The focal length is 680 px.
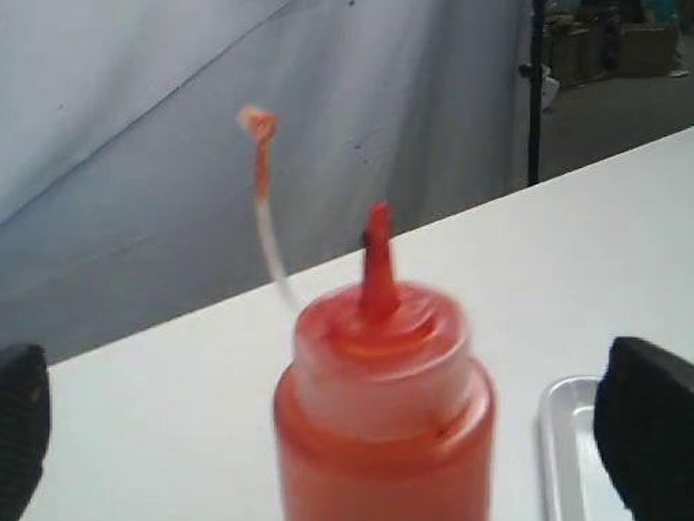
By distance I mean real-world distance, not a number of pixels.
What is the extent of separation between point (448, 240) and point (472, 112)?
2.842 ft

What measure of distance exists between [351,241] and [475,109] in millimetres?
402

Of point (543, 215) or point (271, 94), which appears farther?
point (271, 94)

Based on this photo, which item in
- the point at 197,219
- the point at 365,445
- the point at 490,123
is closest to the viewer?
the point at 365,445

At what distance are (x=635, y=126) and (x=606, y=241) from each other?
9.299 feet

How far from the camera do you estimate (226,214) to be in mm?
1134

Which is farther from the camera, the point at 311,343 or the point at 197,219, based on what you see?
the point at 197,219

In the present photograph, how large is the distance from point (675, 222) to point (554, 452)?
36.9 centimetres

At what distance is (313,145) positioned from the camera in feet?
3.964

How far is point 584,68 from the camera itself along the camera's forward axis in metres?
3.849

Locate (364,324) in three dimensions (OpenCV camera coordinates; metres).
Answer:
(0.005, 0.019, 0.198)

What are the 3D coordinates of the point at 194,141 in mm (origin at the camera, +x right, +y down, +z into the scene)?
(-238, -186, 1047)

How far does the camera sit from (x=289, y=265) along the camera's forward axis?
4.165ft

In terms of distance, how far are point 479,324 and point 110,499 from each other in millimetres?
282

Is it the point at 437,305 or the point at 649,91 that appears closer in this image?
the point at 437,305

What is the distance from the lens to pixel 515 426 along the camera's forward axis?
1.361 feet

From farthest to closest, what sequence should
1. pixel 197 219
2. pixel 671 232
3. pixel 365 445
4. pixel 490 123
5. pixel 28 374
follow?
pixel 490 123 > pixel 197 219 > pixel 671 232 > pixel 365 445 > pixel 28 374

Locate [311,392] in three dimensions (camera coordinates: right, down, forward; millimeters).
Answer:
(-10, 38, 200)

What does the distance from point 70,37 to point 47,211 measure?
0.794 ft

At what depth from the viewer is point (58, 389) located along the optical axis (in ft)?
1.535

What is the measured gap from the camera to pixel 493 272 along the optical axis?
58.9 centimetres

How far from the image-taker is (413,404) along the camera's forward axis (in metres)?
0.187

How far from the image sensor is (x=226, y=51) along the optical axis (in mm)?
1029
